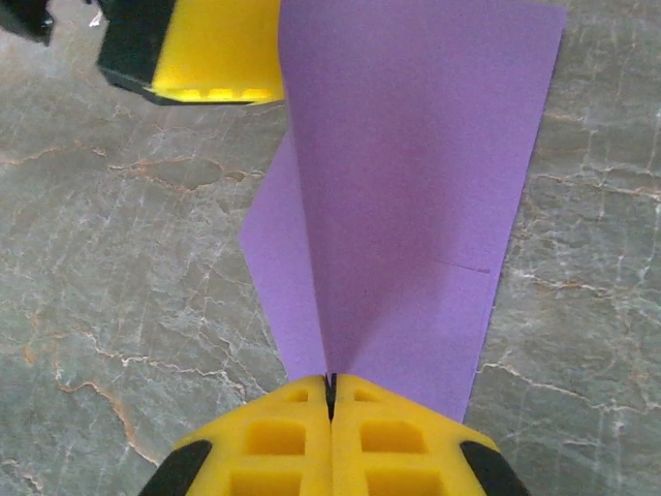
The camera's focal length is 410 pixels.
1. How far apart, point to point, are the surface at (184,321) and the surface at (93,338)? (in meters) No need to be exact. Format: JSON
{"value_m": 0.05}
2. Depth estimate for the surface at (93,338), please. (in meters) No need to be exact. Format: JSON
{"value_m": 0.17}
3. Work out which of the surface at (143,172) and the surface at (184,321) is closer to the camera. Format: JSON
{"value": "surface at (184,321)"}
